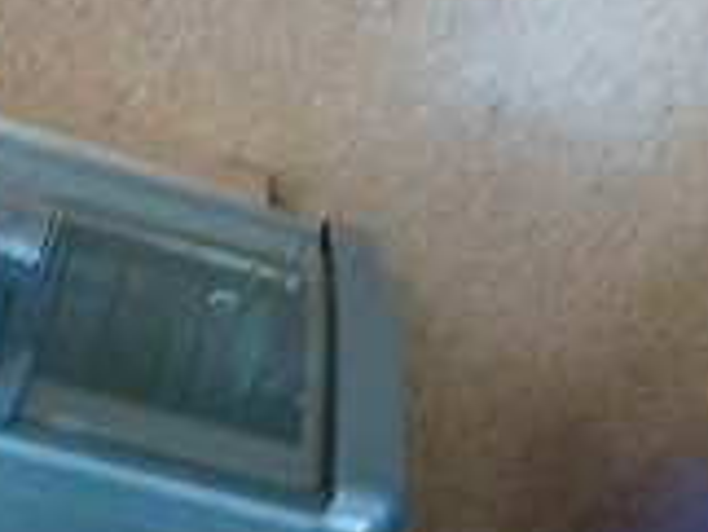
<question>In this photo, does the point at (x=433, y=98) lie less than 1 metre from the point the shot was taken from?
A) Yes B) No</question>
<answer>A)</answer>
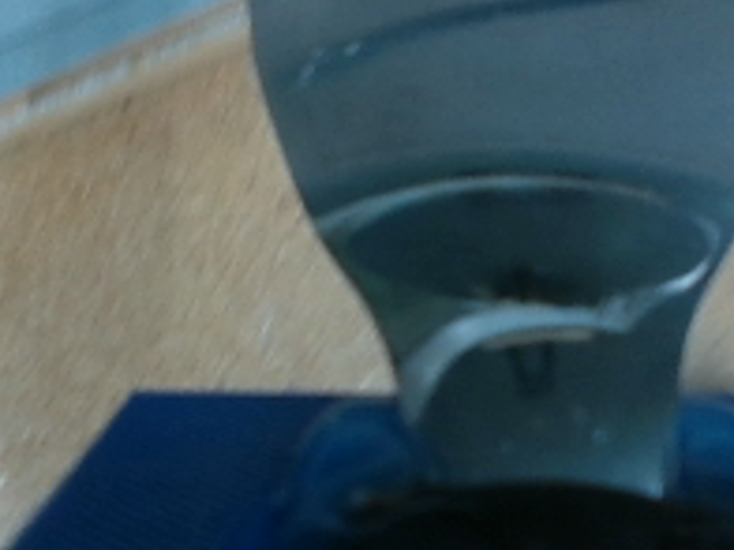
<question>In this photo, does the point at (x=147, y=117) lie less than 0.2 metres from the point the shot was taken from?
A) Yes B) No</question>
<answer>B)</answer>
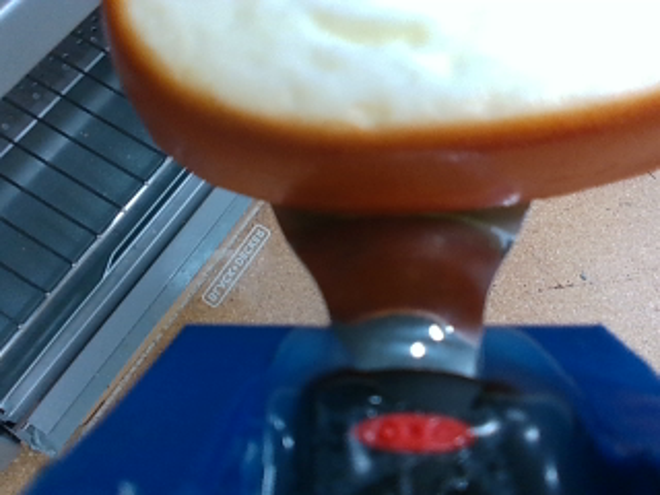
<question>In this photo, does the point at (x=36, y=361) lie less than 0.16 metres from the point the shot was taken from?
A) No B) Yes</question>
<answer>A)</answer>
